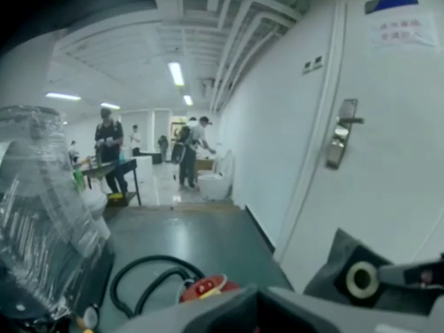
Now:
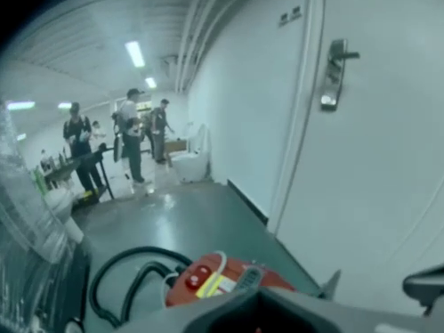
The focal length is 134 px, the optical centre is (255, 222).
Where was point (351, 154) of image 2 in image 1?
[346, 207]
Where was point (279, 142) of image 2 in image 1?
[291, 184]
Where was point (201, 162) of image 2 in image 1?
[224, 184]
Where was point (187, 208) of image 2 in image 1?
[206, 227]
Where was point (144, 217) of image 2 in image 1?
[168, 229]
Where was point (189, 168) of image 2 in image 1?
[212, 188]
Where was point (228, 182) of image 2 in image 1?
[245, 207]
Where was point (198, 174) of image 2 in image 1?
[220, 194]
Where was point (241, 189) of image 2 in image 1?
[256, 216]
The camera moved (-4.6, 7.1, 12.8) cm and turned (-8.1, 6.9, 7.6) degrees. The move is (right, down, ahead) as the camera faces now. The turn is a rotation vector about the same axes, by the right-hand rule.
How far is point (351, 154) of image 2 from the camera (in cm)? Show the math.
Same point in image 1: (346, 207)
Lens distortion: too large to triangulate
Depth by eye: about 40.7 cm
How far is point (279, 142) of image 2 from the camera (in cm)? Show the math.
Same point in image 1: (291, 184)
Lens distortion: too large to triangulate
Depth by eye: about 71.9 cm
